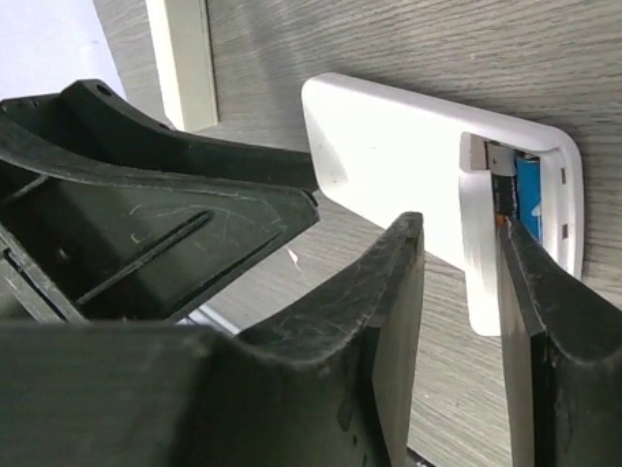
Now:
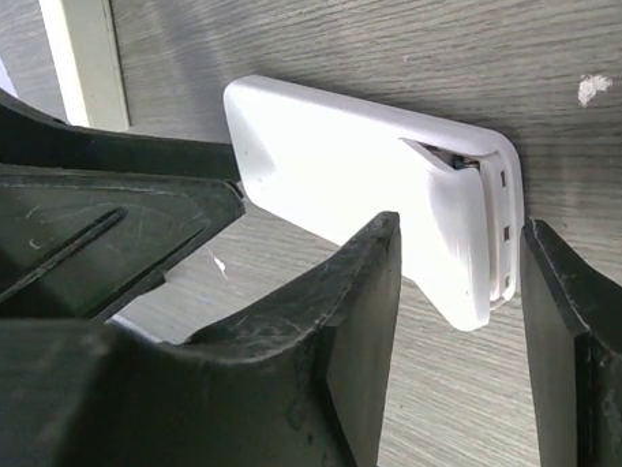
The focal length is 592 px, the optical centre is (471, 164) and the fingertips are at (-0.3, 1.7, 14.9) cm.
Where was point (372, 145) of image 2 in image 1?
[436, 139]
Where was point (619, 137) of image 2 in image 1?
out of view
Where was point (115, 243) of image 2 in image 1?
[202, 242]
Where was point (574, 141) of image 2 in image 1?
out of view
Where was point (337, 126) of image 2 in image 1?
[404, 120]
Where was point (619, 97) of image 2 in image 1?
out of view
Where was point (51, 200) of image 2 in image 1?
[150, 200]
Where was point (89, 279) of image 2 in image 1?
[178, 273]
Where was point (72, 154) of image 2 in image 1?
[171, 158]
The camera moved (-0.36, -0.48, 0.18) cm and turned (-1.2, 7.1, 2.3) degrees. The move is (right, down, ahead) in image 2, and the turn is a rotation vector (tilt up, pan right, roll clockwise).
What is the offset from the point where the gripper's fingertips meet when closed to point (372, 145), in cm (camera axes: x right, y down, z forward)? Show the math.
In image 1: (436, 139)
Lens distortion: small
Without the rotation = (436, 139) rotated by (1.2, -7.1, -2.3) degrees = (360, 129)
Parallax in y = 129 - 145 = -16 px
Pixels from centre = 129 - 164 = -35 px
Depth = (focal length * move down - pixels from centre * move ahead) / parallax = (592 * (-0.48) - (-35) * 0.18) / (-16) = (-284.16 - (-6.3)) / (-16) = -277.86 / (-16) = 17.4 cm
Right of the camera = (x - centre x) * depth / focal length = (372 - 471) * 17.4 / 592 = -2.9 cm
Down from the camera = (y - centre y) * depth / focal length = (145 - 164) * 17.4 / 592 = -0.6 cm
Offset = (right, down, depth) - fingertips = (-2.9, -0.6, 17.4) - (-0.3, 1.7, 14.9) = (-2.6, -2.3, 2.5) cm
Would the fingertips close on that exact spot? no
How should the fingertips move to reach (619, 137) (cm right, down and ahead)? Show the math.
In image 1: out of view, so can't triangulate
Depth by eye ~ 14.1 cm
Right of the camera = (x - centre x) * depth / focal length = (619 - 471) * 14.1 / 592 = 3.5 cm
Down from the camera = (y - centre y) * depth / focal length = (137 - 164) * 14.1 / 592 = -0.6 cm
Offset = (right, down, depth) - fingertips = (3.5, -0.6, 14.1) - (-0.3, 1.7, 14.9) = (3.8, -2.3, -0.8) cm
Would the fingertips close on that exact spot? no
